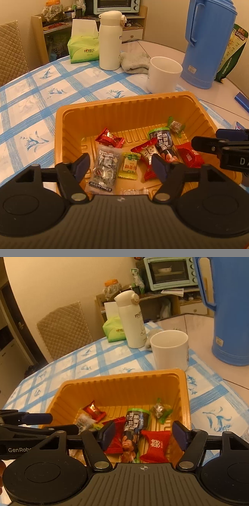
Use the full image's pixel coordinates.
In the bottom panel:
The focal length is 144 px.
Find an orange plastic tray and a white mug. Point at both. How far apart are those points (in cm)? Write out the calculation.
Orange plastic tray: at (113, 383), depth ≈ 27.5 cm
White mug: at (170, 350), depth ≈ 27.5 cm
Gap across the image ≈ 12.8 cm
Depth gap = 27.5 - 27.5 = 0.0 cm
Distance = √(gap across the image² + depth gap²) = √(12.8² + 0.0²) = 12.8 cm
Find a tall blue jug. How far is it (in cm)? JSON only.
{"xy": [234, 313], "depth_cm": 24.2}
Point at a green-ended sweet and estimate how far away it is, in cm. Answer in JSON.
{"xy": [160, 410], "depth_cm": 25.0}
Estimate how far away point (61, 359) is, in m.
0.57
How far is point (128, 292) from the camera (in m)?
0.34
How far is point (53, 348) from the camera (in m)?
1.04
